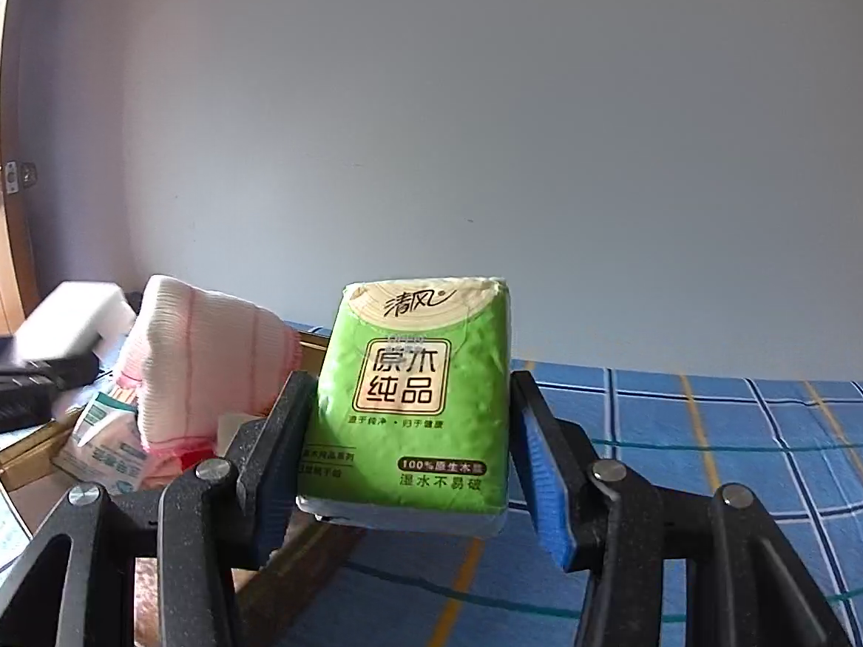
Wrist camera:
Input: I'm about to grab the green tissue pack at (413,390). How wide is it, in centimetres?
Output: 4.5 cm.
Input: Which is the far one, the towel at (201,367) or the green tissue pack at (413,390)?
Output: The towel.
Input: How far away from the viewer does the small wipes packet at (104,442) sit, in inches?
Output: 8.9 in.
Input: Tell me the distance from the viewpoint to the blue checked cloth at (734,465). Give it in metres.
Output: 0.236 m.
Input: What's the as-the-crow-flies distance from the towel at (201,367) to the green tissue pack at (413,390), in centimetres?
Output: 17.2 cm.
